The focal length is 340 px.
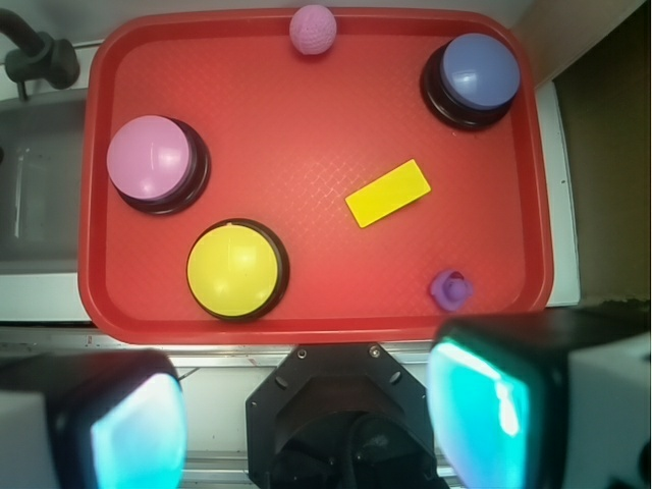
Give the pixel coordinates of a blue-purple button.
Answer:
(475, 77)

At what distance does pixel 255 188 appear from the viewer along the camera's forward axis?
0.978 feet

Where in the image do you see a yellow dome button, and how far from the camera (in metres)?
[234, 269], 0.258 metres

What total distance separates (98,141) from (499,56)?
36.1 cm

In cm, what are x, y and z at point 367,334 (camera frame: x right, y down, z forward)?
(4.8, 7.1, 28.0)

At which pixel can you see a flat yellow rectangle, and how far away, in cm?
[389,194], 28.3 cm

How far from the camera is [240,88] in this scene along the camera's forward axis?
1.004 ft

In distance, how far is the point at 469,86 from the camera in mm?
273

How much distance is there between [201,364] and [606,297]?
35.9 cm

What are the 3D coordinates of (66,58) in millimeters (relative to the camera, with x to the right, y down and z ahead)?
(-227, -179, 289)

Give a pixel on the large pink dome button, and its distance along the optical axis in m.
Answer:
(153, 161), 0.265 m

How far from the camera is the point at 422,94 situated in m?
0.306

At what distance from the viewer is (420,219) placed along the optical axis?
29.8 centimetres

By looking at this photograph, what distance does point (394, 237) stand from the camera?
0.297 metres

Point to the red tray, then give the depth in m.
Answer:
(306, 131), 0.303 m

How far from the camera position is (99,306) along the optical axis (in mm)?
280

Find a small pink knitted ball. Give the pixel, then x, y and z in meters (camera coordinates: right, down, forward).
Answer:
(314,31), at (0.004, -0.187, 0.280)

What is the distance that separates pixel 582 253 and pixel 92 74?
0.487 metres

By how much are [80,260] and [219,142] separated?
0.520ft

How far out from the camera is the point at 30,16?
0.904 feet
